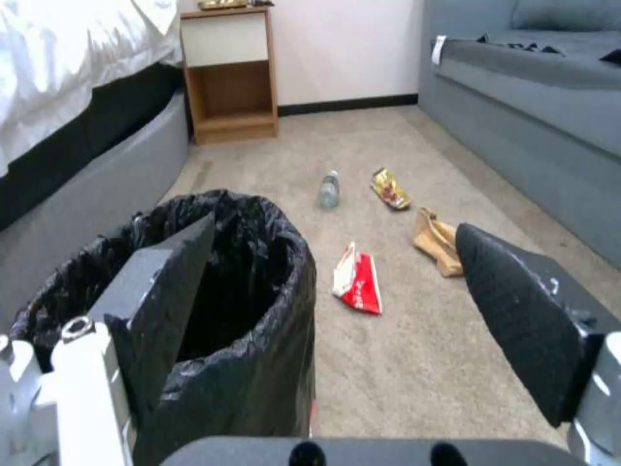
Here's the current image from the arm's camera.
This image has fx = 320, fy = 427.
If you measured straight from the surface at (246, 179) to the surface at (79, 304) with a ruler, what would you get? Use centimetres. Just about 90.5 centimetres.
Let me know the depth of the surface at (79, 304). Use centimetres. Looks like 32.4 centimetres.
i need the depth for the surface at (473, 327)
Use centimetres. Roughly 61.8 centimetres from the viewpoint.
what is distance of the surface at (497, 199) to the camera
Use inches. 38.5 inches.
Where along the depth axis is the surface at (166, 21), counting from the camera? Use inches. Approximately 43.2 inches.
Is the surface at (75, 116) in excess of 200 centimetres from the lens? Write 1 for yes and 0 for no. 0
